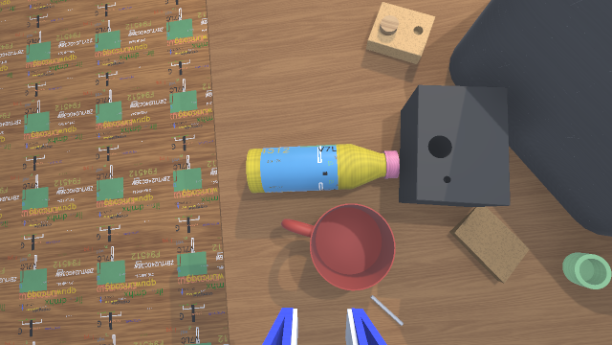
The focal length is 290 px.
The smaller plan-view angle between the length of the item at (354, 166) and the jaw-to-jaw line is 2 degrees.
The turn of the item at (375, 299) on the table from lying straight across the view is 41 degrees.
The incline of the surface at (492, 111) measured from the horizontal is 0 degrees.
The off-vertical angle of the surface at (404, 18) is 90 degrees.
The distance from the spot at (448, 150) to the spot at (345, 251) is 6 inches.
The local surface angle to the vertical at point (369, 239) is 90 degrees.
